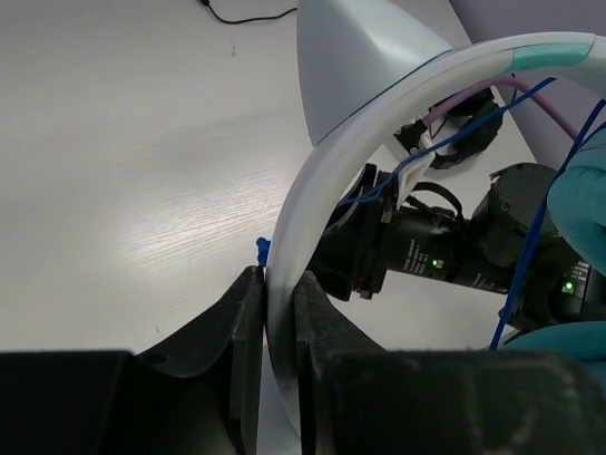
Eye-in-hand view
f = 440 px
1. Please tell me the depth of point (478, 180) as seen from the camera. No need to be exact.
approximately 27 inches
2. Report the depth value at the pale white headband at (383, 100). No need to be exact.
approximately 5 inches
3. Between the pointed ear at (350, 44) and point (175, 210), what's closest to the camera?
the pointed ear at (350, 44)
4. The pale white headband at (383, 100) and point (578, 381): distance? No need to be exact.
approximately 4 inches
